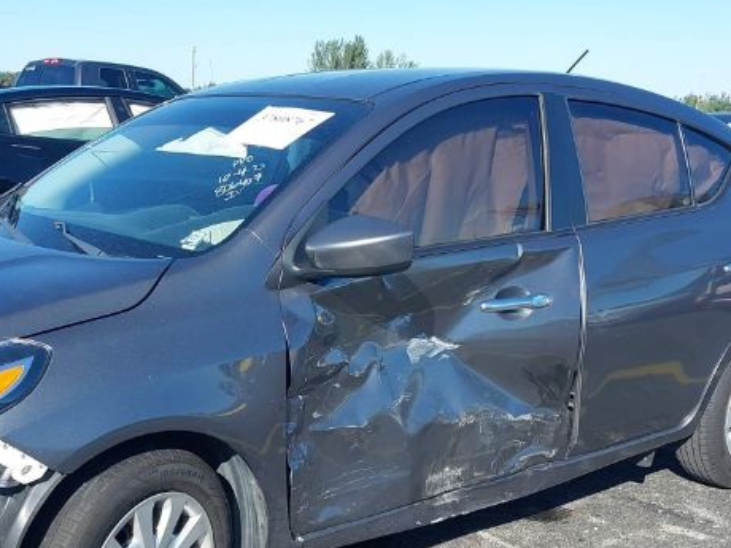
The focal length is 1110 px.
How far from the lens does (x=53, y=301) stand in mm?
2956

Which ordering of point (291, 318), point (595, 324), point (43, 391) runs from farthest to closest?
point (595, 324), point (291, 318), point (43, 391)

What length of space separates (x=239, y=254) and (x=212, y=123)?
3.33ft

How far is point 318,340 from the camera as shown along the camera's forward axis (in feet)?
10.8

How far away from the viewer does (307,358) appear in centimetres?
327

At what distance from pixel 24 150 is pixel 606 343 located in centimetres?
591

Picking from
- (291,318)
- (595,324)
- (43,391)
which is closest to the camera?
(43,391)

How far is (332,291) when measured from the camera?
3.35 meters

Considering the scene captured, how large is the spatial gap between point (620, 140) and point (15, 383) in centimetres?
271

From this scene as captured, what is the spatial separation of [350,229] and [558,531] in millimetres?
1896

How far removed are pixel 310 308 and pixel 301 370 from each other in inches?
7.4

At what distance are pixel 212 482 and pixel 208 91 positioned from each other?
1.97 meters

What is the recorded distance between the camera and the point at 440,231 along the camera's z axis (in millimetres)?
3757

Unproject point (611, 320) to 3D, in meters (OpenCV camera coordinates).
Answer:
(0.90, 0.17, 4.17)

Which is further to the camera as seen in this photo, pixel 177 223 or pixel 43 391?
pixel 177 223

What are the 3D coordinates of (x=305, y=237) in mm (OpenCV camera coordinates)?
(-180, -109, 3328)

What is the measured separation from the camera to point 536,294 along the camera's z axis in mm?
3918

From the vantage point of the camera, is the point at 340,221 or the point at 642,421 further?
the point at 642,421

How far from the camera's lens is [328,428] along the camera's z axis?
11.0ft

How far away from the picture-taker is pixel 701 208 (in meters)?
4.71

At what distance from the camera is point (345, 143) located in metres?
3.58

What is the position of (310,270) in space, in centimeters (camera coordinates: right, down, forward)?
(-16, -1, 326)

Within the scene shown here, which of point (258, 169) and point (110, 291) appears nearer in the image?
point (110, 291)
